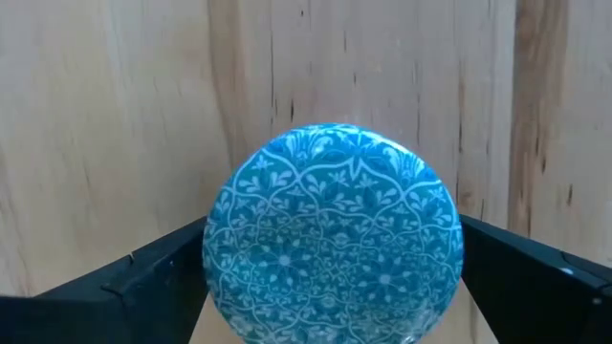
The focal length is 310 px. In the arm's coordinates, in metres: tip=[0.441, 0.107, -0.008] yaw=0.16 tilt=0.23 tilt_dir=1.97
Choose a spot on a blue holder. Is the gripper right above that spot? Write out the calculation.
Blue holder: at (333, 234)
Going straight down, the gripper lands at: (341, 225)
Error right in the picture: about -0.004 m
Error up in the picture: about 0.010 m, ignoring height (the point only appears below the landing spot because of the viewpoint)
Picture right, in the arm's axes = (cos(yaw), sin(yaw)) = (cos(0.16), sin(0.16)) = (0.987, 0.159)
Picture up, in the arm's axes = (-sin(yaw), cos(yaw)) = (-0.159, 0.987)
Move = error right * picture right + error up * picture up = -0.004 * (0.987, 0.159) + 0.010 * (-0.159, 0.987) = (-0.006, 0.009) m
Goal = tip + move = (0.441, 0.107) + (-0.006, 0.009) = (0.435, 0.116) m
Distance to move = sqrt((-0.006)^2 + 0.009^2) = 0.011 m
Lined up (within 0.02 m)? 0.011 < 0.02, so yes
